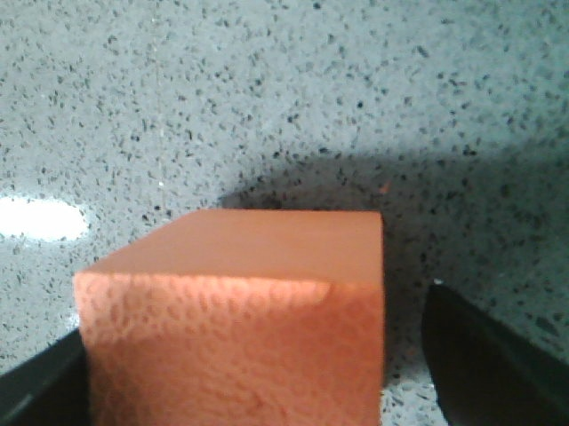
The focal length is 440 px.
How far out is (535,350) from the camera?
0.268 feet

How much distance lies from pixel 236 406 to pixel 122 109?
11.8 centimetres

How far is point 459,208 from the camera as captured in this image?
126mm

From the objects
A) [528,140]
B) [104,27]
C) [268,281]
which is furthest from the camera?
[104,27]

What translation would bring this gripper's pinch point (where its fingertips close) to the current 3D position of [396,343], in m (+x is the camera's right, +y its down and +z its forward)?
(0.033, 0.012, 0.022)

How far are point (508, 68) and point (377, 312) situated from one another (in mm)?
81

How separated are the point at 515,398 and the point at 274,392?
4.1 cm

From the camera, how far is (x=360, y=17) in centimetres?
12.7

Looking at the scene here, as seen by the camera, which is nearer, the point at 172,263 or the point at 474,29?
the point at 172,263

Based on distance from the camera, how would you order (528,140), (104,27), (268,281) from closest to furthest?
(268,281), (528,140), (104,27)

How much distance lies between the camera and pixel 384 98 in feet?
0.421

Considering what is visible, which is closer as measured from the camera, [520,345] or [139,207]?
[520,345]

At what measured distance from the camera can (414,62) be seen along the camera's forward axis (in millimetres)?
124

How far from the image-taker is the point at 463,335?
93mm

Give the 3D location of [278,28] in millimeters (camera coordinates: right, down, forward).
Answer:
(-1, -54, 136)

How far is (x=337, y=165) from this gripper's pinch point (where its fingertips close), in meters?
0.050

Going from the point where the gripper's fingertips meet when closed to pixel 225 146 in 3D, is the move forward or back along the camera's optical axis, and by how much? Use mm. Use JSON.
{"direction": "forward", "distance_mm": 32}

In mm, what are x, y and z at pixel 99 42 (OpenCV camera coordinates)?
(-66, -58, 160)

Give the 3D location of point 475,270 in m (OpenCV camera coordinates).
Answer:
(0.056, 0.019, 0.127)

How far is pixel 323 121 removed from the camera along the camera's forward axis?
13.6cm

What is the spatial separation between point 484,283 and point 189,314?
0.088 metres

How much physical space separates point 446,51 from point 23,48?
0.514 ft

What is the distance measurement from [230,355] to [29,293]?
0.151 metres

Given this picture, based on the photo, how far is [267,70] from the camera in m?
0.140

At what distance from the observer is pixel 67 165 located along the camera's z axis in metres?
0.174

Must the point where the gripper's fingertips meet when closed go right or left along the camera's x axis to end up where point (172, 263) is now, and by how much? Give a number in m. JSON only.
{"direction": "left", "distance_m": 0.025}

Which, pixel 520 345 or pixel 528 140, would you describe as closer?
pixel 520 345
